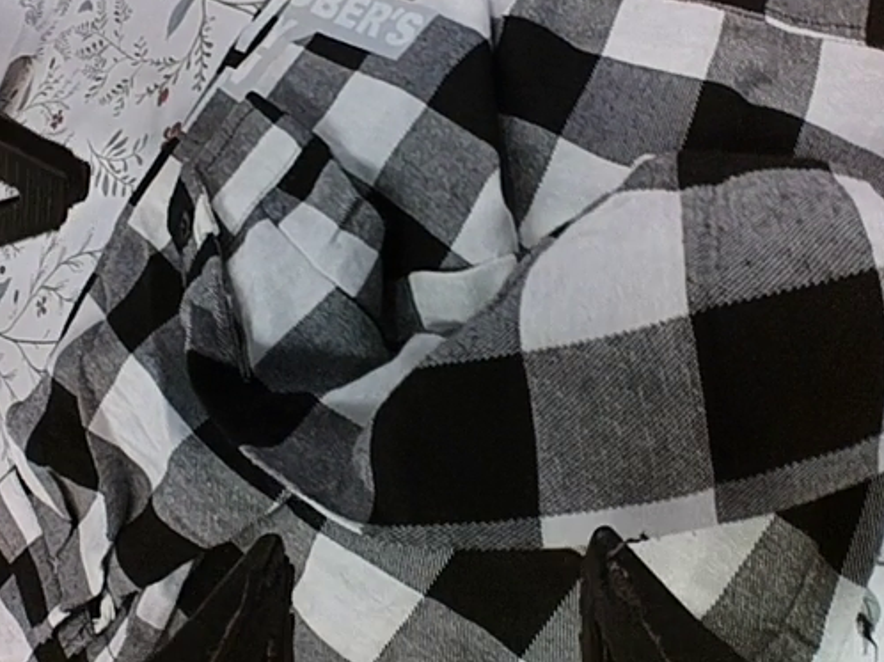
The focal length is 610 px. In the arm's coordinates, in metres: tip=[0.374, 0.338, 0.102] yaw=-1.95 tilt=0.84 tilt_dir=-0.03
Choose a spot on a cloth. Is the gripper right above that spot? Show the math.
Cloth: at (620, 252)
Where the gripper would land: (492, 532)
Gap right in the picture ≈ 0.034 m
Gap up in the picture ≈ 0.061 m
Picture right, in the arm's axes = (cos(yaw), sin(yaw)) = (cos(-1.95), sin(-1.95)) = (-0.370, -0.929)
Picture up, in the arm's axes = (-sin(yaw), cos(yaw)) = (0.929, -0.370)
Move = gap right × picture right + gap up × picture up = 0.034 × (-0.370, -0.929) + 0.061 × (0.929, -0.370) = (0.044, -0.054) m
Target = tip + move = (0.374, 0.338) + (0.044, -0.054) = (0.418, 0.284) m
Length of the move = √(0.044² + (-0.054)²) = 0.070 m
Lined up (within 0.02 m)? 0.070 ≥ 0.02, so no
